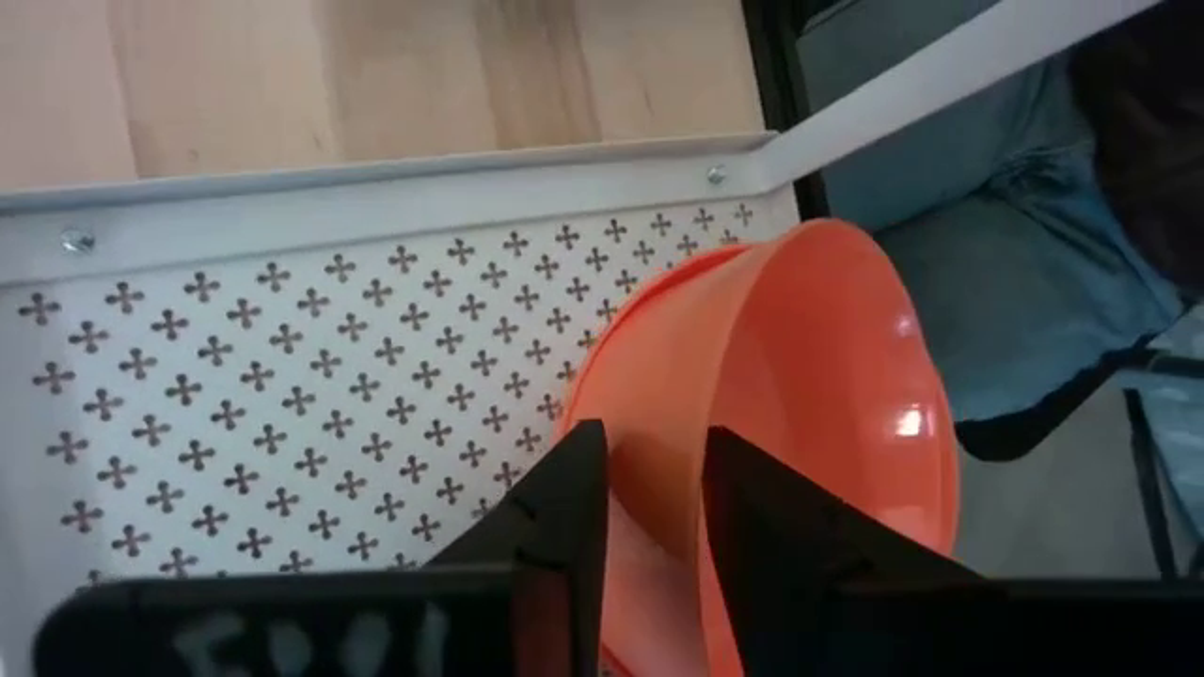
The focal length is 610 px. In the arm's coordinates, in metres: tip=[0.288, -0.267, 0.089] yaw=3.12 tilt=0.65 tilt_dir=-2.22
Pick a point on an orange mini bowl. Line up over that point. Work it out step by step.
Orange mini bowl: at (762, 345)
Spot straight below the gripper: (663, 450)
Gap right in the image ≈ 0.050 m
Gap up in the image ≈ 0.027 m
Image right, in the arm's axes = (cos(yaw), sin(yaw)) = (cos(3.12), sin(3.12)) = (-1.000, 0.022)
Image up, in the arm's axes = (-sin(yaw), cos(yaw)) = (-0.022, -1.000)
Move = gap right × image right + gap up × image up = 0.050 × (-1.000, 0.022) + 0.027 × (-0.022, -1.000) = (-0.051, -0.026) m
New position = tip + move = (0.288, -0.267) + (-0.051, -0.026) = (0.237, -0.293) m
Length of the move = √((-0.051)² + (-0.026)²) = 0.057 m
Already lined up (within 0.02 m)? 0.057 ≥ 0.02, so no
